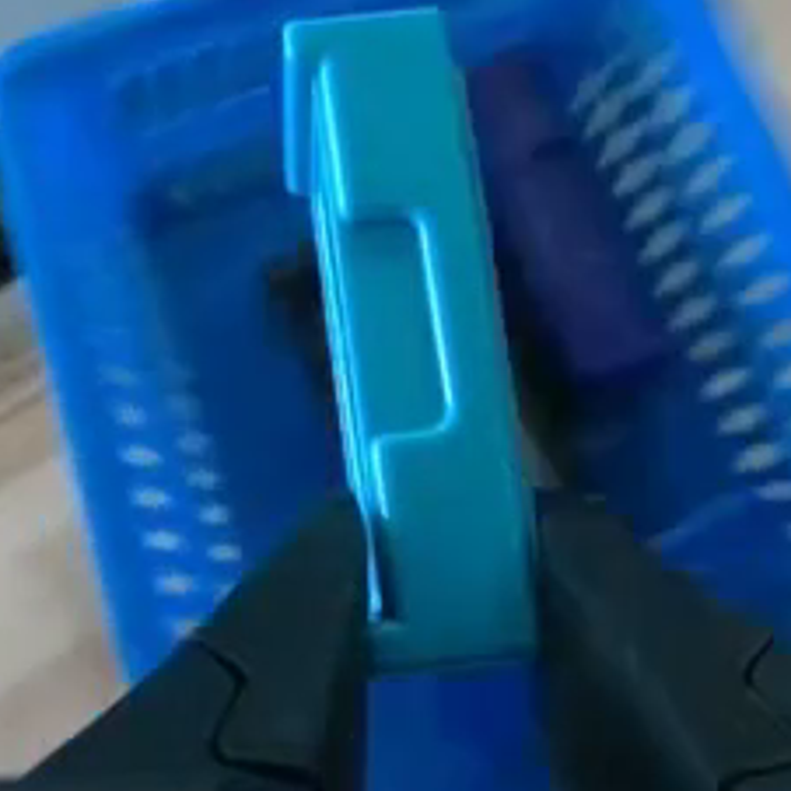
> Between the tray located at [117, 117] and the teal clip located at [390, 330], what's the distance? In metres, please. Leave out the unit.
0.118
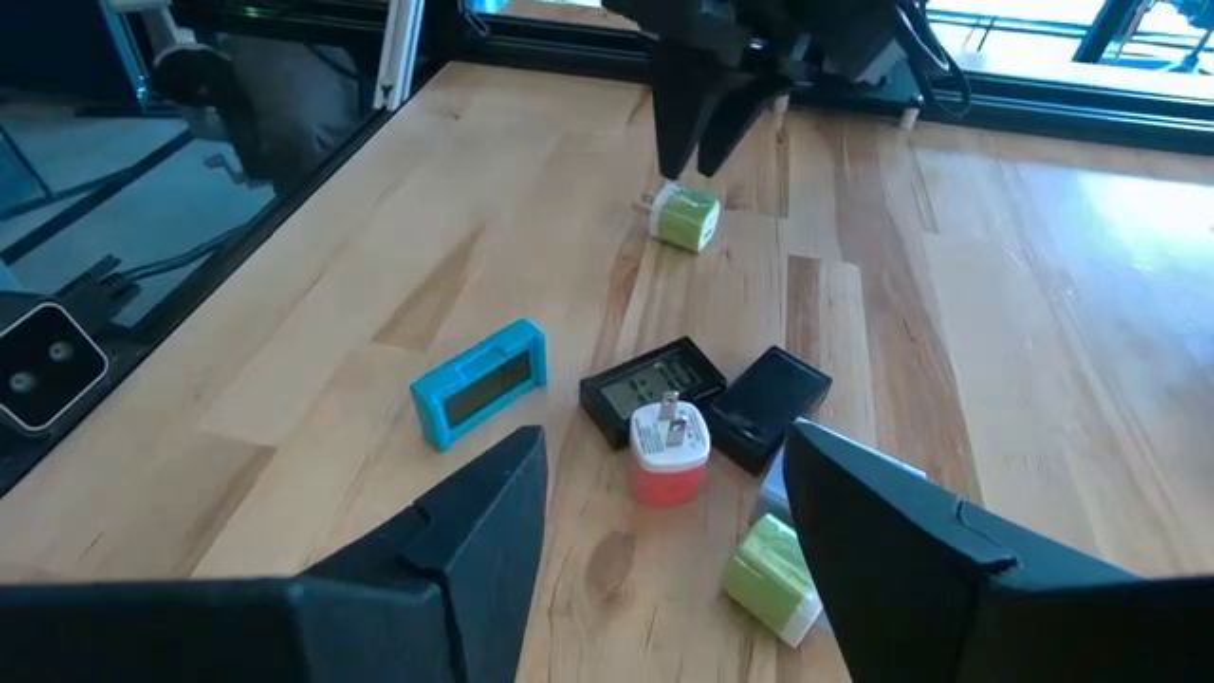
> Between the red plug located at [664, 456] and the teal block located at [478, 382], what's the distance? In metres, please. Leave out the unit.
0.089
